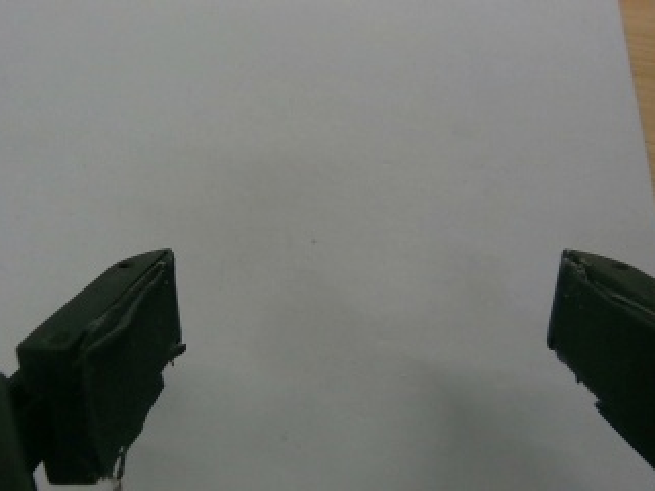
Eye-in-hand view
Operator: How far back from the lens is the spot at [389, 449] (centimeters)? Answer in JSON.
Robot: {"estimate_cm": 12}
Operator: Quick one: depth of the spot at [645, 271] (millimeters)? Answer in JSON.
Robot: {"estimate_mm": 147}
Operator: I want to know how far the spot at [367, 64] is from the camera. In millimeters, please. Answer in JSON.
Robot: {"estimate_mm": 197}
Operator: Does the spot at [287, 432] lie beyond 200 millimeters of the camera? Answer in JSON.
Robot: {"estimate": false}
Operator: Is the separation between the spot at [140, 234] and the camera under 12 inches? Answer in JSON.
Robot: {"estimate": true}
